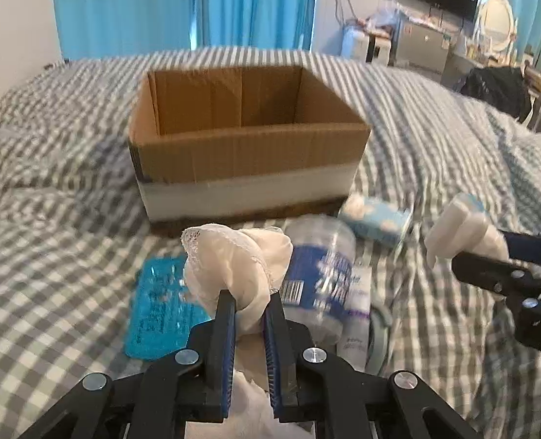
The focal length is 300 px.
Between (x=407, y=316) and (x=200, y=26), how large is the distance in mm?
2334

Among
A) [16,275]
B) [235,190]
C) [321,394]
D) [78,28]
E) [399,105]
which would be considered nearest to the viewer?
[321,394]

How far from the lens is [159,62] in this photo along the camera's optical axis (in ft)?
1.963

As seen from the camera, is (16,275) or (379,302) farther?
(379,302)

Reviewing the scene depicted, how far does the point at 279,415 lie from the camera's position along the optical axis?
2.44 inches

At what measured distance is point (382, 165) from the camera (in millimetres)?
376

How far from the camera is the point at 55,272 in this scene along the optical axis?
17.8 cm

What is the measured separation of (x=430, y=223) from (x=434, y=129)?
0.224m

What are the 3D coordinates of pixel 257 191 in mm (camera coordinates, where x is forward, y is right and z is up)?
(263, -12, 24)

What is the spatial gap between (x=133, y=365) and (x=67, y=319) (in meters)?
0.054

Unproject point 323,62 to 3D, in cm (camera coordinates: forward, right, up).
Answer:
(60.6, 12.5, 35.3)

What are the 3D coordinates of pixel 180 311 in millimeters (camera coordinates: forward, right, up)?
(205, -65, -68)

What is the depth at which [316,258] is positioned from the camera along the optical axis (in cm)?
20.1

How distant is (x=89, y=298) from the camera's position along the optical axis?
185 mm

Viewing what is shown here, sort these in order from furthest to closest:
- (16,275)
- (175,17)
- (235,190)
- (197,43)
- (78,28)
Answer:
(197,43) > (175,17) > (78,28) > (235,190) > (16,275)

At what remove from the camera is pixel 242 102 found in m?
0.380

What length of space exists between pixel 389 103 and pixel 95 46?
1.048 metres

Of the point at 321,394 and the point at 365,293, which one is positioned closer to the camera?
the point at 321,394

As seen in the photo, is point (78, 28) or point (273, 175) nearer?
point (273, 175)

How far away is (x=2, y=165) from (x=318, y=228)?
41.9 cm

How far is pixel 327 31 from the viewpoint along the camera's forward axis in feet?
6.094

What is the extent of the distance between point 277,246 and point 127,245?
182mm

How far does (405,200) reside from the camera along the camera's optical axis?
1.086 ft
